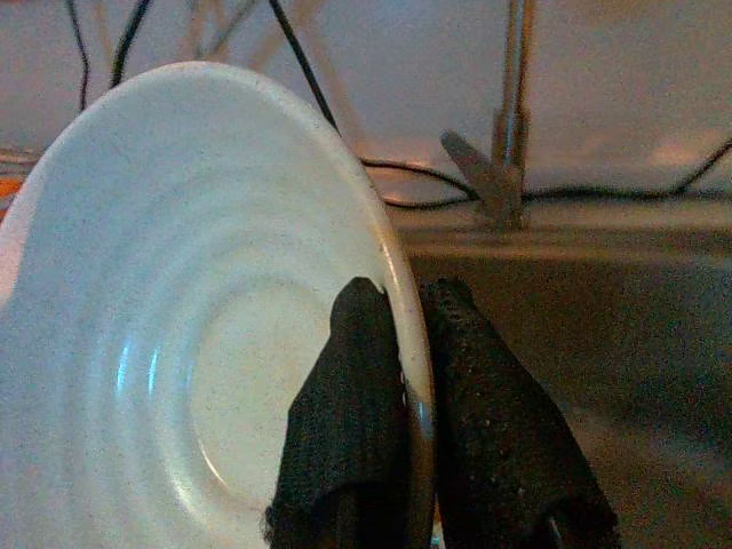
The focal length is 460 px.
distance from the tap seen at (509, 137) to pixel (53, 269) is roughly 311 millimeters
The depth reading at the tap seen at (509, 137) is 353 millimeters.
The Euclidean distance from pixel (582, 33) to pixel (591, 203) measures 126 millimeters.
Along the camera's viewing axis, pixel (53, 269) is 152 millimeters out.
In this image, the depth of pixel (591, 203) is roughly 372 millimeters.
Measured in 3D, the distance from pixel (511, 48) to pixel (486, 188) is 106 millimeters.
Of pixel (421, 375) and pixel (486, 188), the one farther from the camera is pixel (486, 188).
